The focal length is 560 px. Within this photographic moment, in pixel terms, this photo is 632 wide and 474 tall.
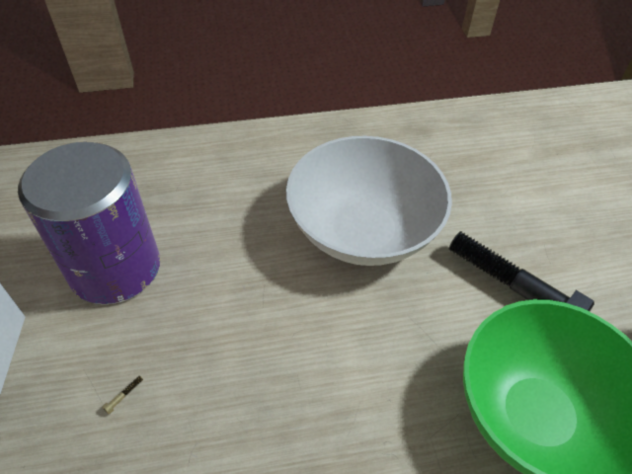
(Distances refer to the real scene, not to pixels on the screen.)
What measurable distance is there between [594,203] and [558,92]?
16.9 cm

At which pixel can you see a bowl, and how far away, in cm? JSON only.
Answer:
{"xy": [368, 199], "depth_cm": 51.7}

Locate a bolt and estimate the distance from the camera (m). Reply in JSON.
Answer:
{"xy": [121, 395], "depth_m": 0.396}

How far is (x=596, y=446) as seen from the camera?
0.375 metres

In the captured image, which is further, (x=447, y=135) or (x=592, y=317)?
(x=447, y=135)

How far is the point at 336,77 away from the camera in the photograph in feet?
6.894

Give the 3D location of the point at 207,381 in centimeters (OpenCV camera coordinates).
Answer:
(-7.8, 10.5, 41.0)

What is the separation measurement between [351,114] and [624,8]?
243.6cm

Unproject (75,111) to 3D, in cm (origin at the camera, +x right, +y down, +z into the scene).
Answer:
(-82.6, -43.3, 195.4)

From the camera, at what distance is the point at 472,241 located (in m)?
0.464

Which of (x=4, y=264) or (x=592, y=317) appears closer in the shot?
(x=592, y=317)

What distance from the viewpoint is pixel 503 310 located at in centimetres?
39.4

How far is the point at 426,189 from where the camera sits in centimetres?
49.4

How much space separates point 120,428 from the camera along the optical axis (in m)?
0.388

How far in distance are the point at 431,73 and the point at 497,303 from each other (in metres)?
1.826

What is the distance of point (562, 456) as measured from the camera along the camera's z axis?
0.375 m

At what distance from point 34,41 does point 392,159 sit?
7.109ft

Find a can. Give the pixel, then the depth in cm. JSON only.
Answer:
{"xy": [92, 220], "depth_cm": 37.2}

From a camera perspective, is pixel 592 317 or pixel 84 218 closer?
pixel 84 218

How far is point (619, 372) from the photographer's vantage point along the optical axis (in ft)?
1.274
